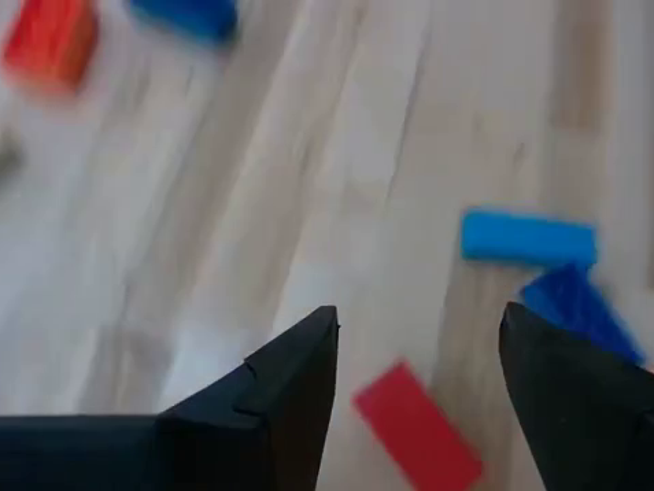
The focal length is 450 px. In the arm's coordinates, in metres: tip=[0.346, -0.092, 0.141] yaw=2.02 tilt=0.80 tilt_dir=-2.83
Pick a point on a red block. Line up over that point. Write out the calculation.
Red block: pixel (418, 432)
Spot straight below the gripper: (369, 388)
Error right in the picture ≈ 0.021 m
Error up in the picture ≈ -0.018 m
Picture right, in the arm's axes = (cos(yaw), sin(yaw)) = (cos(2.02), sin(2.02)) = (-0.434, 0.901)
Picture up, in the arm's axes = (-sin(yaw), cos(yaw)) = (-0.901, -0.434)
Move = error right × picture right + error up × picture up = 0.021 × (-0.434, 0.901) + (-0.018) × (-0.901, -0.434) = (0.007, 0.027) m
Goal = tip + move = (0.346, -0.092) + (0.007, 0.027) = (0.353, -0.065) m
Distance to move = √(0.007² + 0.027²) = 0.028 m
Lined up to begin with (within 0.02 m)? 0.028 ≥ 0.02, so no
